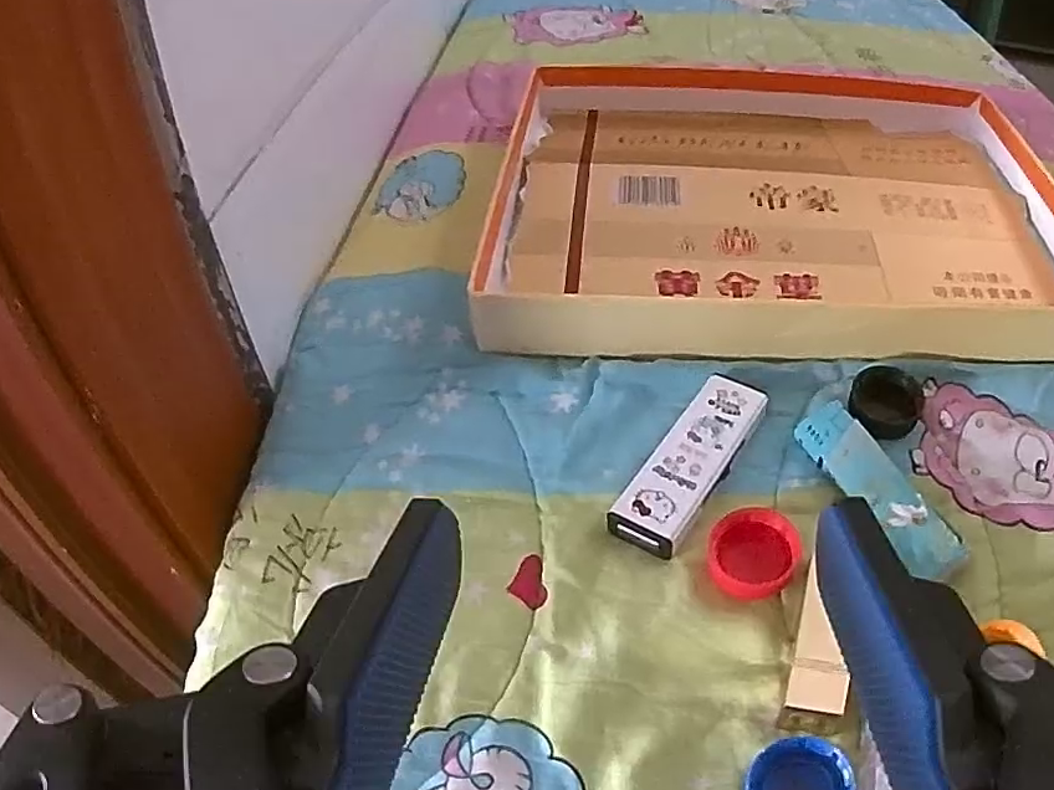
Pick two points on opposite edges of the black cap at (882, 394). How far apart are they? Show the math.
Actual size ≈ 3.1 cm
Endpoints: (860, 372), (915, 427)
Apparent size = √((915 - 860)² + (427 - 372)²) = 78 px
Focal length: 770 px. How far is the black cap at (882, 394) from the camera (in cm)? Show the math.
Depth = focal length · actual size / apparent size = 770 · 3.1 / 78 = 30.6 cm
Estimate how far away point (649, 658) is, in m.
0.22
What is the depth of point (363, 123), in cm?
42.1
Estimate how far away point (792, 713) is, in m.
0.20
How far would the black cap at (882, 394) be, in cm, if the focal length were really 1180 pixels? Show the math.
Depth = focal length · actual size / apparent size = 1180 · 3.1 / 78 = 46.9 cm
